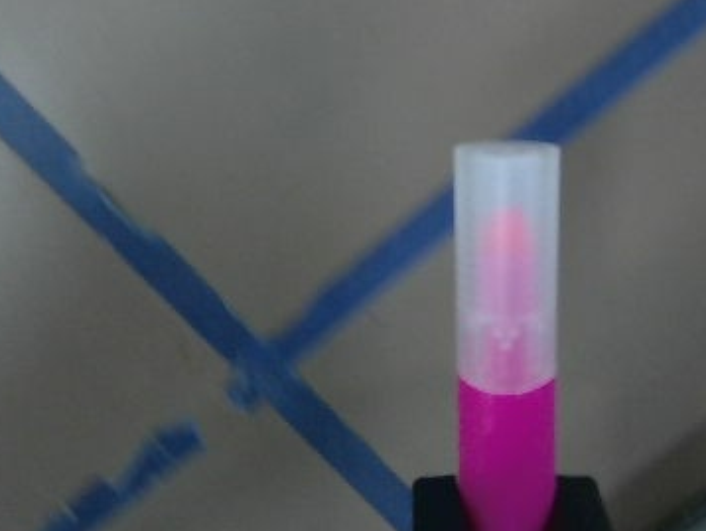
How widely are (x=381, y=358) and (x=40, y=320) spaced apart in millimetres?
79

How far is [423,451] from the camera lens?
0.23 metres

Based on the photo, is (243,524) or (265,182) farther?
(243,524)

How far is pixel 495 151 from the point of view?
14.1cm

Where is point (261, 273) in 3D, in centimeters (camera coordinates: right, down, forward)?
(-2.1, 0.2, 21.5)

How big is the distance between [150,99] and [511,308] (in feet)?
0.34

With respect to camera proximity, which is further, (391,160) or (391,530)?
(391,530)

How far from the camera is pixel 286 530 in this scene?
0.765 ft

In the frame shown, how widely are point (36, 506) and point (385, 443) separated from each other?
8.5 cm

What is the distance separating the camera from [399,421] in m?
0.23

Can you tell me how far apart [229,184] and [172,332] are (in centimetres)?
3.8

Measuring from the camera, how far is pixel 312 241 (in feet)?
0.70

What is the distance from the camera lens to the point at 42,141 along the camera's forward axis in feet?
0.68

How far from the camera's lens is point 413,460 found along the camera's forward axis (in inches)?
8.98

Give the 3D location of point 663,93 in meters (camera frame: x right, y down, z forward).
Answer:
(0.071, -0.039, 0.202)

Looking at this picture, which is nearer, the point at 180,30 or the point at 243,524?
the point at 180,30

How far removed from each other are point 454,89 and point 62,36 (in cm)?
8.6

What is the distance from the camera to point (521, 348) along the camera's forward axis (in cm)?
14.3

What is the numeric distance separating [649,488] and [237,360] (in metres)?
0.11

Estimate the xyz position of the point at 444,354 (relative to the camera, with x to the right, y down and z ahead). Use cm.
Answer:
(2.2, 2.1, 22.0)

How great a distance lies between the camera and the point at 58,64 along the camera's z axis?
0.661ft
